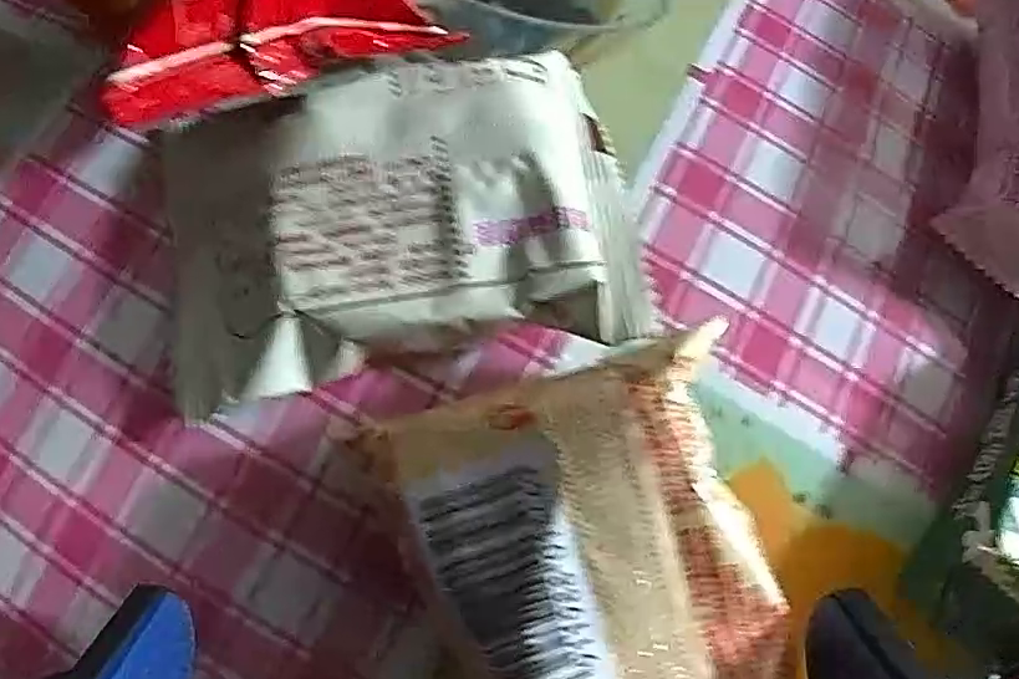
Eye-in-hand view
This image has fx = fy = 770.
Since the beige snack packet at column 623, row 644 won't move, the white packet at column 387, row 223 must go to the right in the image to meet it.
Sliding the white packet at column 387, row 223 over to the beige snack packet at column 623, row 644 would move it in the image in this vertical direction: down.
